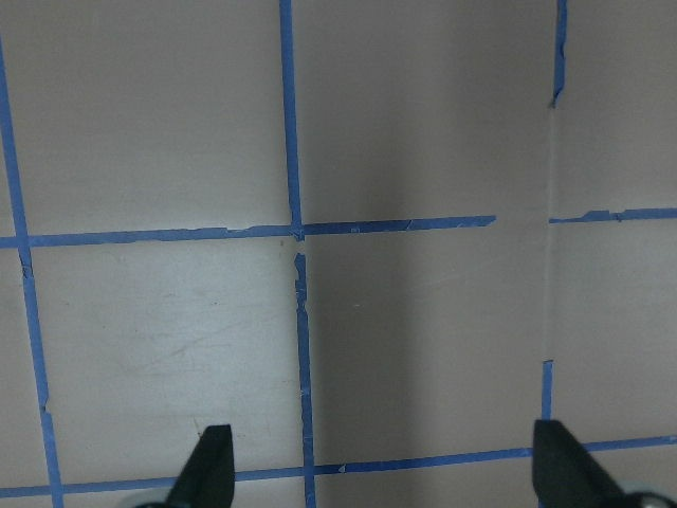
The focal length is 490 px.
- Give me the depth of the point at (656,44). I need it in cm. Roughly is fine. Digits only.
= 45
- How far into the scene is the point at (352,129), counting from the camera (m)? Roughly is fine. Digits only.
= 0.43
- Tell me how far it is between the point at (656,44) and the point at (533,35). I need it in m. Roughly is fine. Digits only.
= 0.12
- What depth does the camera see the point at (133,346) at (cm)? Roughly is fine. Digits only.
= 45
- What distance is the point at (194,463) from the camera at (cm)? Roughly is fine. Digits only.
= 12
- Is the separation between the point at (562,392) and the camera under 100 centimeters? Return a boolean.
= True
